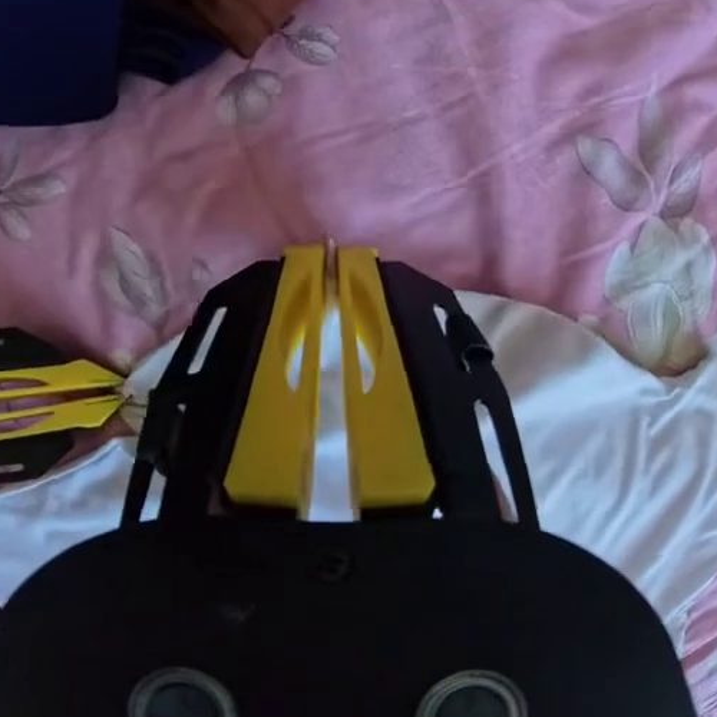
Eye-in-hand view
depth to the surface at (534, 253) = 0.15 meters
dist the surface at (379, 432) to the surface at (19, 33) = 0.18 meters
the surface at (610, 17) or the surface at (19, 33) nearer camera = the surface at (19, 33)
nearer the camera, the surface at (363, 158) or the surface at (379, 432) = the surface at (379, 432)
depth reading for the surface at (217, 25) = 0.11 meters
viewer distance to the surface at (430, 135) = 0.14 meters
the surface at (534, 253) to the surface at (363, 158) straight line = 0.08 meters
